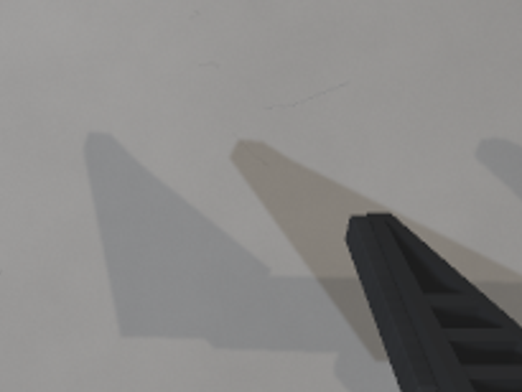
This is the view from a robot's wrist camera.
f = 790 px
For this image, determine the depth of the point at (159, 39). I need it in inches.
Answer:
Approx. 7.5 inches.
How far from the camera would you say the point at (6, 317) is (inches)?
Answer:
Approx. 8.0 inches.
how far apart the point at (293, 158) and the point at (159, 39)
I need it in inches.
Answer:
Approx. 1.7 inches.
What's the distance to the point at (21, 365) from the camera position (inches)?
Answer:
Approx. 8.1 inches.
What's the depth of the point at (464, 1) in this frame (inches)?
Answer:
Approx. 7.7 inches.
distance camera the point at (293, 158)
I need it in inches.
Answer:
Approx. 7.9 inches.
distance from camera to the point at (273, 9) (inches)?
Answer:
Approx. 7.6 inches.
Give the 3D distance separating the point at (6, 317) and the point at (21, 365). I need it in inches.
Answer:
Approx. 0.5 inches.
